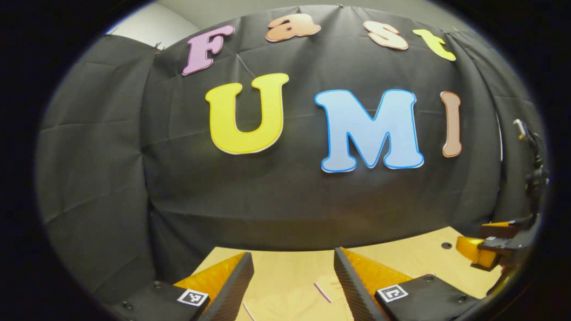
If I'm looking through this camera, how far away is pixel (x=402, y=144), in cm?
Maybe 54.4 centimetres.
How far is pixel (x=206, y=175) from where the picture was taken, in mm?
Roughly 677 millimetres from the viewpoint.
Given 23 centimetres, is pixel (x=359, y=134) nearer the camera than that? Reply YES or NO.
NO
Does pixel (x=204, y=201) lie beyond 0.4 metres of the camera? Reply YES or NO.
YES
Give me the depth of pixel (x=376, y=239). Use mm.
590 millimetres, roughly.
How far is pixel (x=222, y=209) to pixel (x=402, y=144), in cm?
About 77.7 centimetres.
